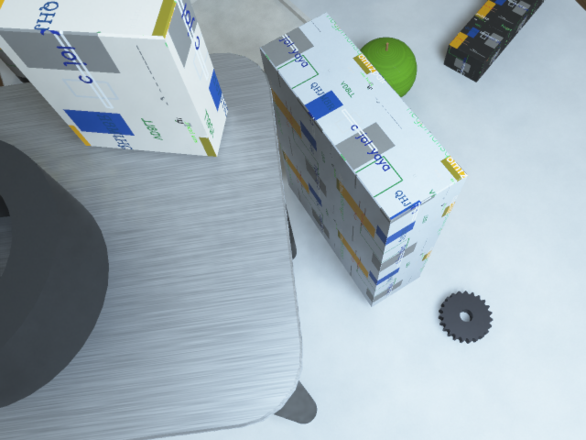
Operator: is the box at <358, 158> closer than 42 cm to the camera
Robot: Yes
Operator: Distance of the gear at <474, 313> relative to the box at <358, 158> in centimeters?
Robot: ~24.7 cm
Operator: In the actual world, the spot at pixel <204, 286> is how far from the spot at pixel <442, 109> in centimeters?
Robot: 45.1 cm
Operator: Depth to the spot at pixel <159, 126>, please. Use centimeters.
Robot: Somewhere near 24.3 cm.
Operator: The gear at <474, 313> — depth in centimeters?
Robot: 49.2 cm.
Operator: depth from camera for the spot at pixel <50, 116>
Use centimeters.
Robot: Approximately 28.3 cm.
Operator: What is the distance between the camera and the spot at pixel <289, 17> in centimeters?
Robot: The spot at pixel <289, 17> sits about 67.1 cm away.
